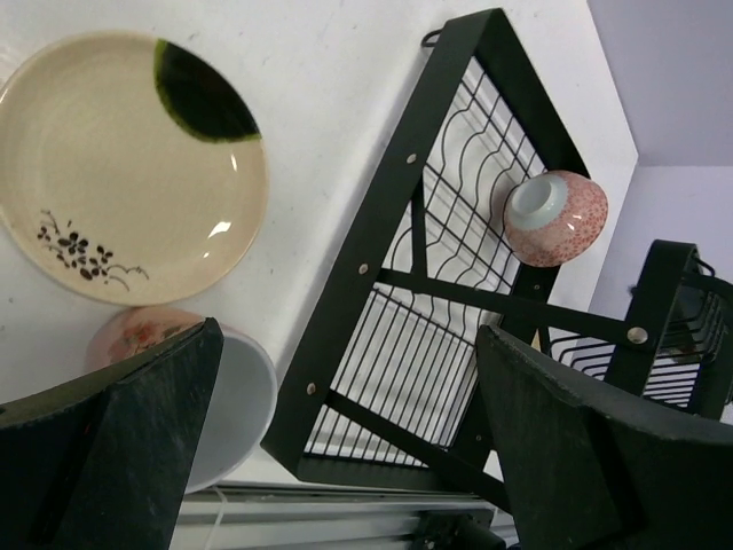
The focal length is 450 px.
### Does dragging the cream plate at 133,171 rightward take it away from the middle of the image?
no

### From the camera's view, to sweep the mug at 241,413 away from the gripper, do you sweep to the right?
no

